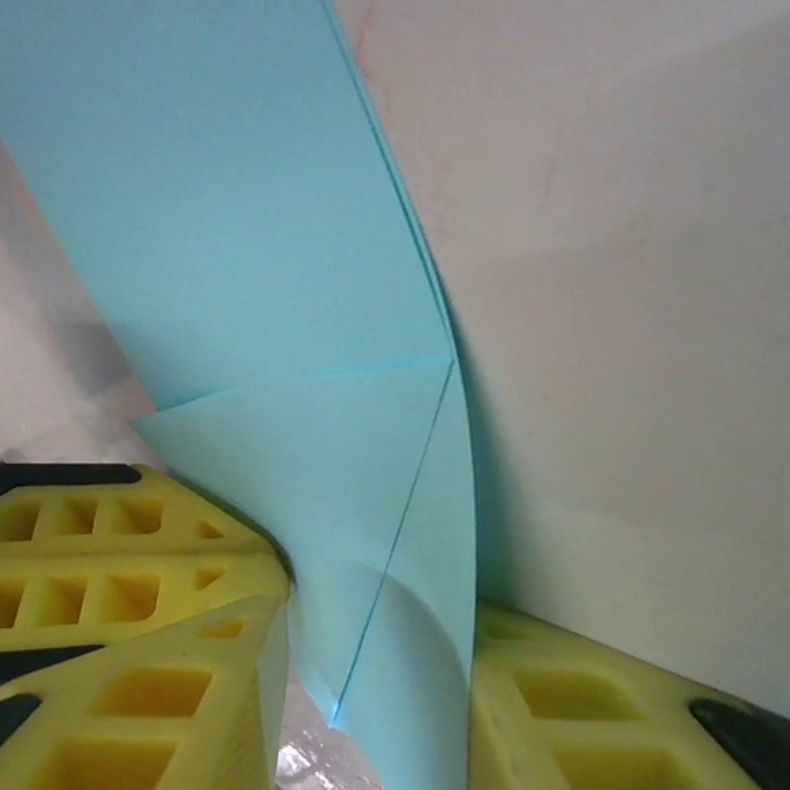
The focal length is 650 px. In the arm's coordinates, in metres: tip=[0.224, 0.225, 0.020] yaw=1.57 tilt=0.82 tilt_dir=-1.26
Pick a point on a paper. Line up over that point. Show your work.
Paper: pixel (243, 246)
Going straight down, the gripper lands at: (393, 600)
Gap right in the image ≈ -0.030 m
Gap up in the image ≈ 0.047 m
Image right, in the arm's axes = (cos(yaw), sin(yaw)) = (cos(1.57), sin(1.57)) = (0.001, 1.000)
Image up, in the arm's axes = (-sin(yaw), cos(yaw)) = (-1.000, 0.001)
Move = gap right × image right + gap up × image up = -0.030 × (0.001, 1.000) + 0.047 × (-1.000, 0.001) = (-0.047, -0.030) m
Goal = tip + move = (0.224, 0.225) + (-0.047, -0.030) = (0.177, 0.195) m
Length of the move = √((-0.047)² + (-0.030)²) = 0.056 m
Lined up to begin with (within 0.02 m)? 0.056 ≥ 0.02, so no
